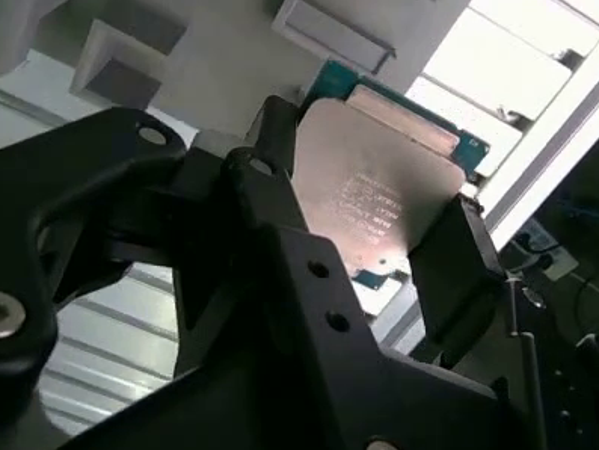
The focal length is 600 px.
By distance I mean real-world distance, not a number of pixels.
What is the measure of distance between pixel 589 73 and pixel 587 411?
25.0cm

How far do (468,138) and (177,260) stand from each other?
0.239ft

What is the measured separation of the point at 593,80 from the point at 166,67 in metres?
0.214

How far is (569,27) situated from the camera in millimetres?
280

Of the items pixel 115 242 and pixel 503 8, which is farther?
pixel 503 8

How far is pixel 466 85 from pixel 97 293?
10.29 inches

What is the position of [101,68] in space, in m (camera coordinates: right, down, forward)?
(-0.091, -0.072, 0.276)

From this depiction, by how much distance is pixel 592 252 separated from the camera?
4.356ft

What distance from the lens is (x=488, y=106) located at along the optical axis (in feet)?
1.001

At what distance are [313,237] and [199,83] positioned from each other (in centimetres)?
22.5

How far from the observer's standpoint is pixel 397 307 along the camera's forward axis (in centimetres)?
38.6

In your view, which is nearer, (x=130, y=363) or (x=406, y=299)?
(x=406, y=299)

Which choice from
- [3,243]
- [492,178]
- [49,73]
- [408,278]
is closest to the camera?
[3,243]

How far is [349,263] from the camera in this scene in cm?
15.6

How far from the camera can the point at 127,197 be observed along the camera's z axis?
0.327 ft

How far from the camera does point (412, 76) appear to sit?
291mm

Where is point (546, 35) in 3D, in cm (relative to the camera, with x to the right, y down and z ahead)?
(12.1, -9.3, 28.3)

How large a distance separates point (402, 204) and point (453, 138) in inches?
0.81

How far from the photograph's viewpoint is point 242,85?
0.298 metres

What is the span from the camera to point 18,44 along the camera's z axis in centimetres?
15.3

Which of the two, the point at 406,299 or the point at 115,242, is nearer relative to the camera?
the point at 115,242

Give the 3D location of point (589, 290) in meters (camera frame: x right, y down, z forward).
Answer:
(0.704, 0.160, 1.421)

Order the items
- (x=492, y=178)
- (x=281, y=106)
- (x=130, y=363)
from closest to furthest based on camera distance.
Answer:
(x=281, y=106) < (x=492, y=178) < (x=130, y=363)
